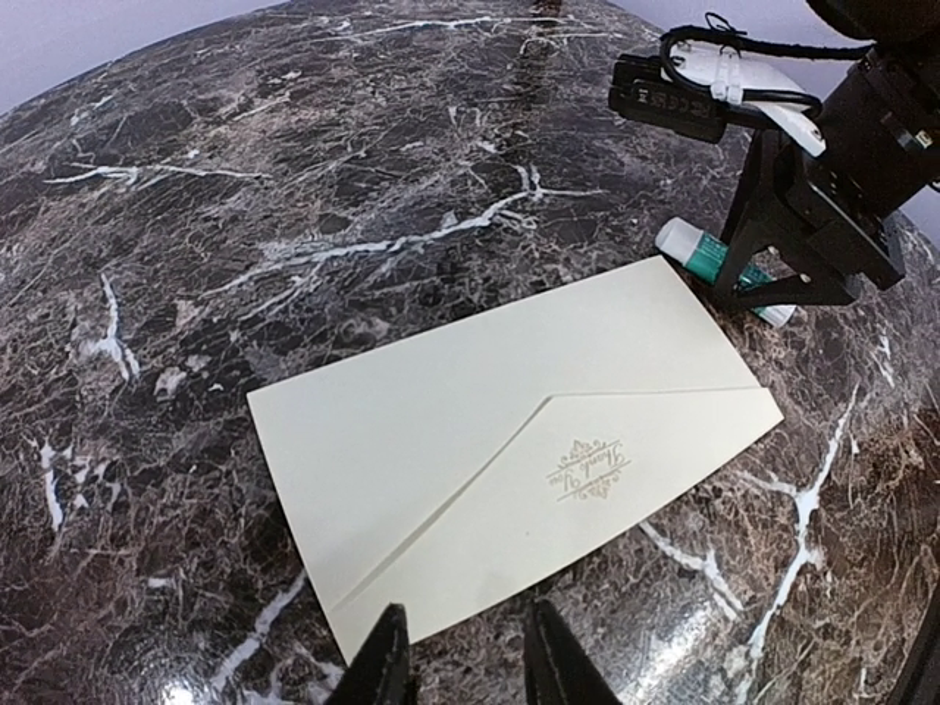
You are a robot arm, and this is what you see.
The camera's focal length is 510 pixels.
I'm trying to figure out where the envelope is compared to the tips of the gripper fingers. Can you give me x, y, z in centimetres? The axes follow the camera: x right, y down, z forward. (-0.3, -1.4, 9.3)
